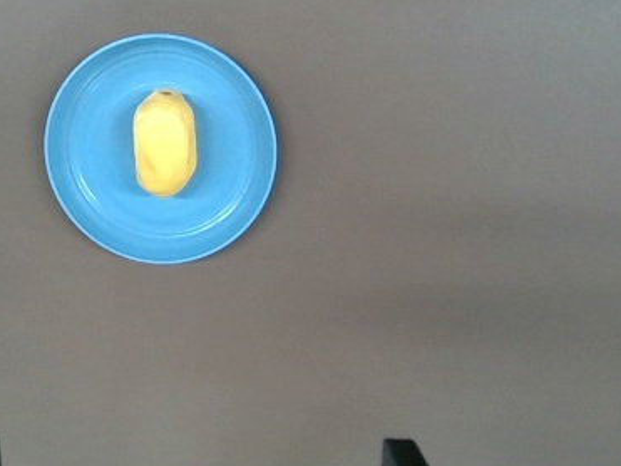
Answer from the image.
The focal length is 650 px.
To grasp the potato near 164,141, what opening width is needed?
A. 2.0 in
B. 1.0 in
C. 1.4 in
A. 2.0 in
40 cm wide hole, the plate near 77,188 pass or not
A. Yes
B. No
A. Yes
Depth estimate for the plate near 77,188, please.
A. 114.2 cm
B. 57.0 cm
B. 57.0 cm
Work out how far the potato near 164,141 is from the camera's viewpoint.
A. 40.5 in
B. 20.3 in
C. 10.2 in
B. 20.3 in
